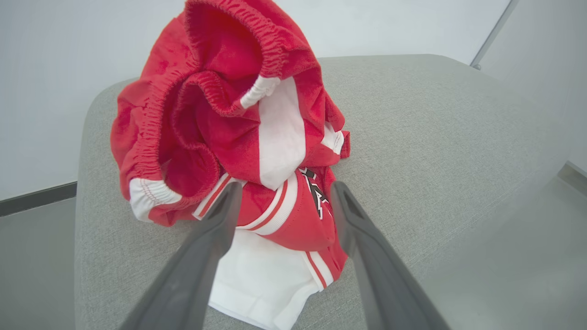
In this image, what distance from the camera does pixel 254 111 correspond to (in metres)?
0.134

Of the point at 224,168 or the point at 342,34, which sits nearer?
the point at 224,168

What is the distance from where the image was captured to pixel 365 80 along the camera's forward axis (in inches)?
16.29

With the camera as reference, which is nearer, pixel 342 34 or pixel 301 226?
pixel 301 226

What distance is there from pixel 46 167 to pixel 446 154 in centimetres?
85.2

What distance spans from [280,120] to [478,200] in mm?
283

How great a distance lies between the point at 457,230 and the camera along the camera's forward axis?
0.793 feet

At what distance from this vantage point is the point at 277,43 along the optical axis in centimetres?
10.3

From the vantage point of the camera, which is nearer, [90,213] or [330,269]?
[330,269]

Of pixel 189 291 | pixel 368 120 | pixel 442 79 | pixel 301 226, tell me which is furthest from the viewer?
pixel 442 79

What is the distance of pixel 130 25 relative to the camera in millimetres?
395

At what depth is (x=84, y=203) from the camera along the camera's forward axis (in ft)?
0.722

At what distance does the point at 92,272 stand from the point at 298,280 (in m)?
0.174

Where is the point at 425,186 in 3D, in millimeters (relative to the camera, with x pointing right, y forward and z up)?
(166, 278, -5)

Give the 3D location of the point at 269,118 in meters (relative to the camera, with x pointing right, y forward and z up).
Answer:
(-0.015, 0.139, 0.040)

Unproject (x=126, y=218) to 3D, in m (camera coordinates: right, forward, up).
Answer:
(-0.153, 0.201, -0.033)

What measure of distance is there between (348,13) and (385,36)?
0.510 ft

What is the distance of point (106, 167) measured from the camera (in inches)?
9.33

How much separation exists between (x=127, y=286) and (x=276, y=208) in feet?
0.457

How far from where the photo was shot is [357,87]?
390 millimetres

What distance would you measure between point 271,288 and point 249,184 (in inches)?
3.14

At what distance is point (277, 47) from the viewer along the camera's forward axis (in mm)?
103

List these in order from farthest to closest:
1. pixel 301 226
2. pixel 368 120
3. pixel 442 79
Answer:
pixel 442 79 > pixel 368 120 > pixel 301 226
